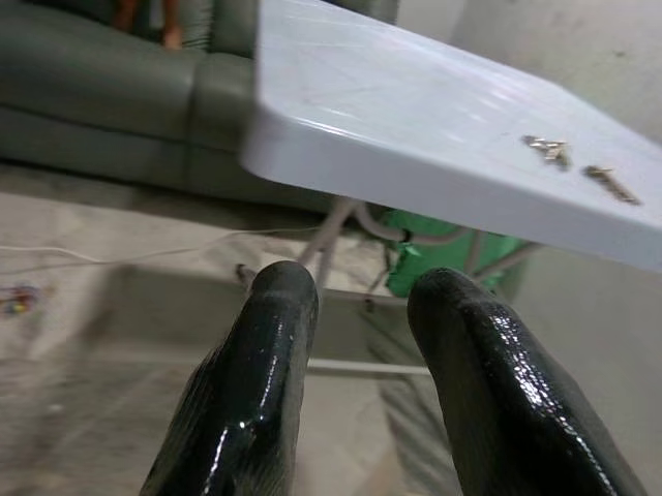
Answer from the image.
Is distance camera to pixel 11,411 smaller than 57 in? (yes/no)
yes
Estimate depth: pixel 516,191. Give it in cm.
around 28.4 cm
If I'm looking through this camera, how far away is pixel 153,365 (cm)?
around 89.9 cm
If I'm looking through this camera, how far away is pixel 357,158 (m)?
around 0.252 m
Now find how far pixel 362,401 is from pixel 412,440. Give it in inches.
around 5.5 in
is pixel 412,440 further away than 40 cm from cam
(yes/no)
yes
